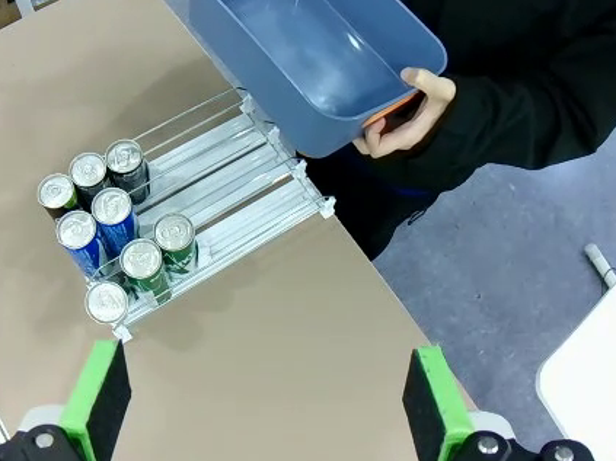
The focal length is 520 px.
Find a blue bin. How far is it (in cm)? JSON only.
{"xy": [309, 31], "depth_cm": 64.6}
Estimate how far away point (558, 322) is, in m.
1.713
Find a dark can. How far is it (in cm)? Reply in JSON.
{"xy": [128, 167], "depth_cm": 68.9}
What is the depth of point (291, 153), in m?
0.849
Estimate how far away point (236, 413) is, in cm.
68.7
